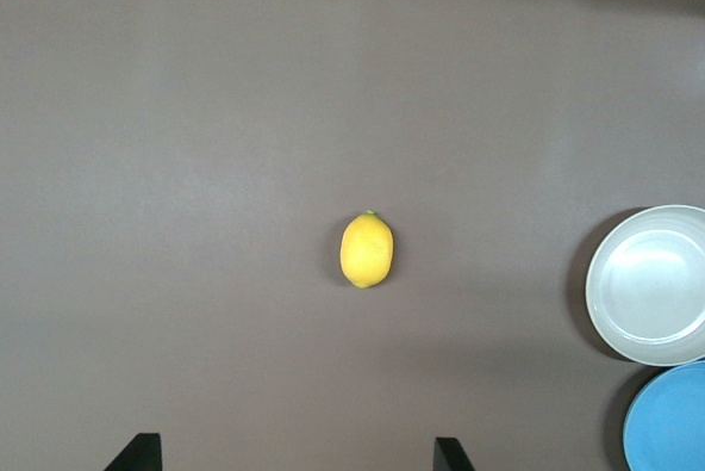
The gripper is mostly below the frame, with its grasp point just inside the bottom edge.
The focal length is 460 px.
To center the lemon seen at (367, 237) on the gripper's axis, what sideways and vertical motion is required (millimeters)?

right by 56 mm, up by 84 mm

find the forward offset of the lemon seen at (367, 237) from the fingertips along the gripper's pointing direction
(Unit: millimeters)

383 mm

